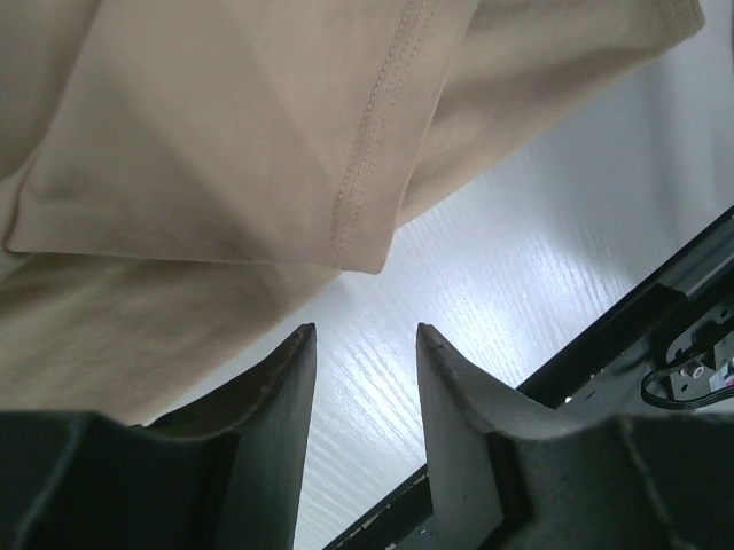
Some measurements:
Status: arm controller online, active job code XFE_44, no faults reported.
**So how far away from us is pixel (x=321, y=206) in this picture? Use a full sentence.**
The camera sees pixel (x=321, y=206) at a depth of 14.2 cm.

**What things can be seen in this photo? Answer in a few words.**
Tan fabric, gripper fingers, white surface, black frame, cable

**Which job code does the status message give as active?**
The active job code is XFE_44.

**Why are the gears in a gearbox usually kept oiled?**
Oil reduces friction and wear between the gear teeth and helps carry heat away.

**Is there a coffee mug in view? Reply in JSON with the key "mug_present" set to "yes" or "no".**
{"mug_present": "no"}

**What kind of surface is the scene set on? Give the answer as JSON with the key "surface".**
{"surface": "smooth, shiny white tabletop"}

